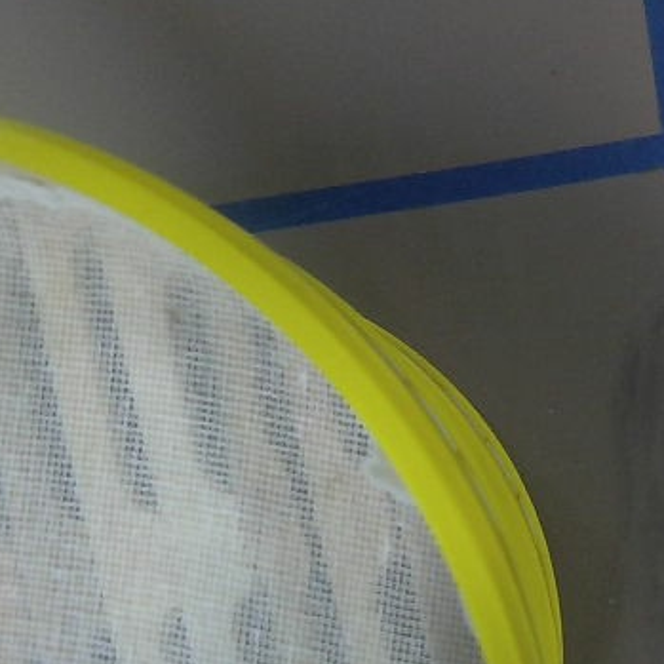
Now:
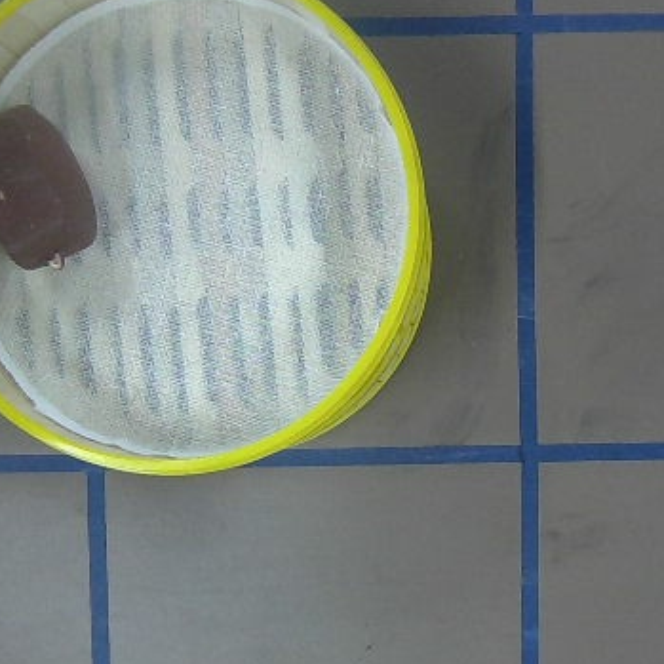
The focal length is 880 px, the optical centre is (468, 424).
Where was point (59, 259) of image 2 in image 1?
out of view
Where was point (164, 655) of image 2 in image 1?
out of view
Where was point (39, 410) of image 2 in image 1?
out of view
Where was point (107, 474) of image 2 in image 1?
out of view
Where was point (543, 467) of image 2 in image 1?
out of view
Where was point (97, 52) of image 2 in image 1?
out of view
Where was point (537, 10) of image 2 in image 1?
out of view
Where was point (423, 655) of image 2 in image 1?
out of view
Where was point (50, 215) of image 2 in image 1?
out of view
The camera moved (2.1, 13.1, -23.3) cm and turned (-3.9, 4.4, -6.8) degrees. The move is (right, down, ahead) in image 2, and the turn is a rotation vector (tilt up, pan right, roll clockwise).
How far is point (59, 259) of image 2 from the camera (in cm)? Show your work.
Match in image 1: out of view, so can't triangulate
Depth ≈ 39.7 cm
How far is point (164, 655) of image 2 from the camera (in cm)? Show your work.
Match in image 1: out of view, so can't triangulate
Depth ≈ 50.1 cm
